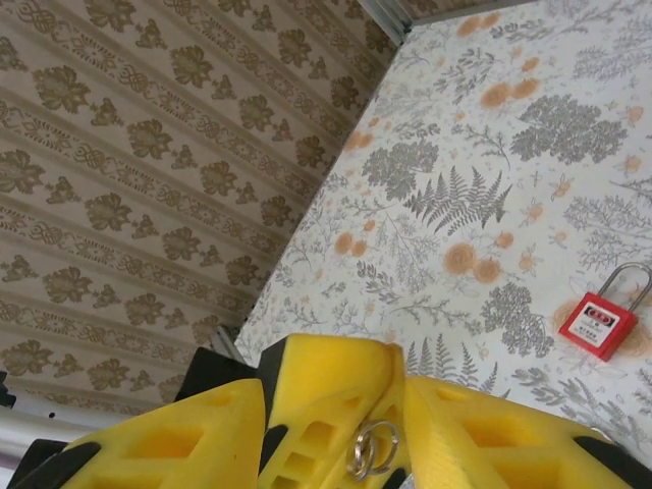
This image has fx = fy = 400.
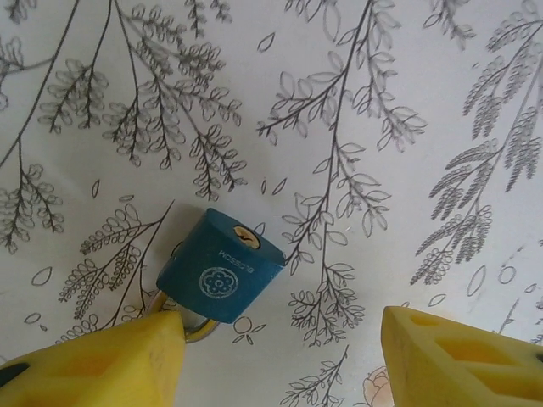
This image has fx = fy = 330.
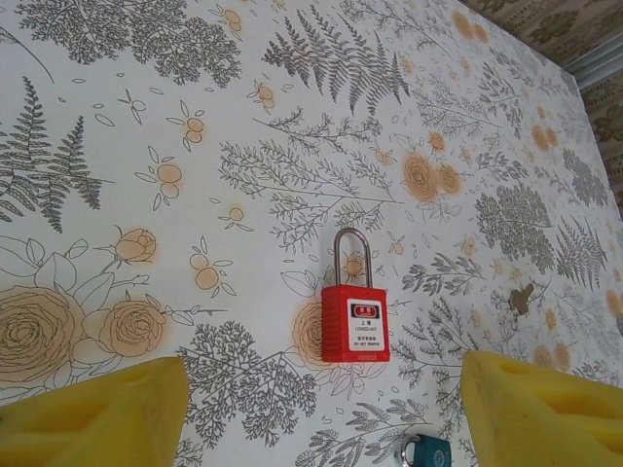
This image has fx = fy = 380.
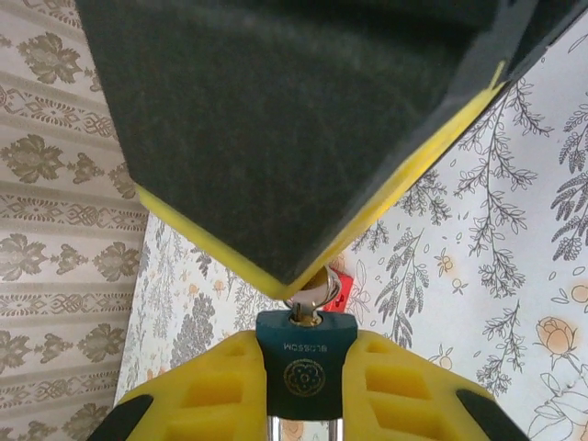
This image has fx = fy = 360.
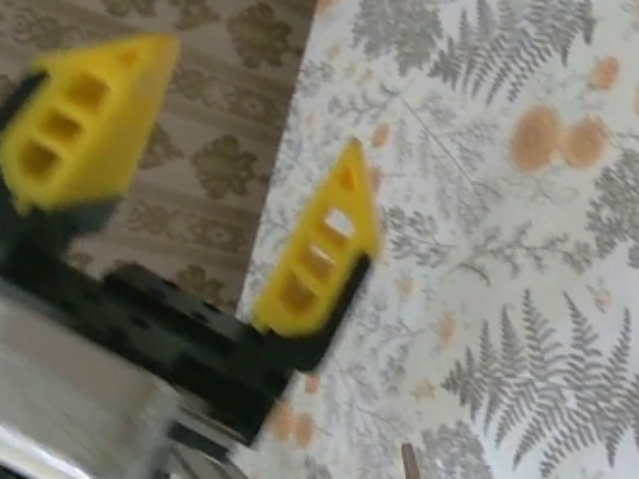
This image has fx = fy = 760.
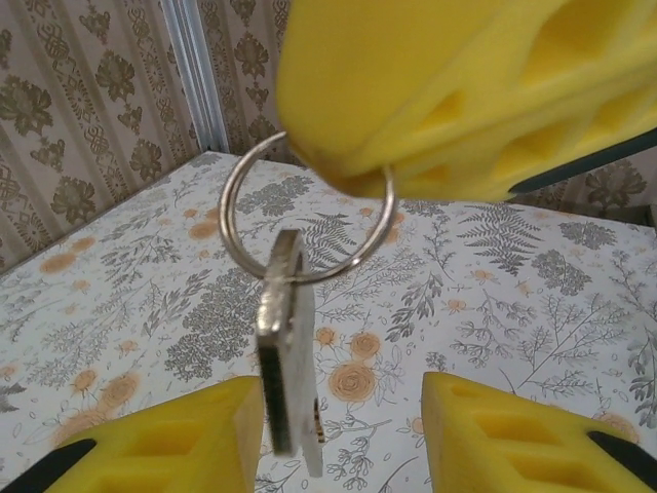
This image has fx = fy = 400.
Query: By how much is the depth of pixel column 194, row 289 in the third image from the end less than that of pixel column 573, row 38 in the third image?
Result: 176 millimetres.
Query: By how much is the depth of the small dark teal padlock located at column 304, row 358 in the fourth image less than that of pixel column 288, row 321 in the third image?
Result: 142 millimetres.
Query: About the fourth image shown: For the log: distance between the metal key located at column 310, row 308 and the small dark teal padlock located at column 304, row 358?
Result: About 12 millimetres.
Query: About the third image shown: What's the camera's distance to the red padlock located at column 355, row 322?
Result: About 226 millimetres.
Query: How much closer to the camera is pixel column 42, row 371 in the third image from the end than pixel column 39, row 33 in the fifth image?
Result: 181 millimetres.
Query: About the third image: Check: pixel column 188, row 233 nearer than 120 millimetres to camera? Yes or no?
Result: No.
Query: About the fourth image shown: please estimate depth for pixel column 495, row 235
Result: About 219 millimetres.
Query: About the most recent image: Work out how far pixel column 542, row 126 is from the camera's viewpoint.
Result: About 52 millimetres.
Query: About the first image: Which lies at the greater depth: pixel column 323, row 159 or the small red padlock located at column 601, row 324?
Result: Pixel column 323, row 159.
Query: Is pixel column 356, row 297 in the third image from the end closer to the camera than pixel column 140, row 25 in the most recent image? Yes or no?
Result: Yes.
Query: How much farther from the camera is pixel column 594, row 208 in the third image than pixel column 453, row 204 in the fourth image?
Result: 306 millimetres.
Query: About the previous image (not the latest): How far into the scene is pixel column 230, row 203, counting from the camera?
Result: About 833 millimetres.
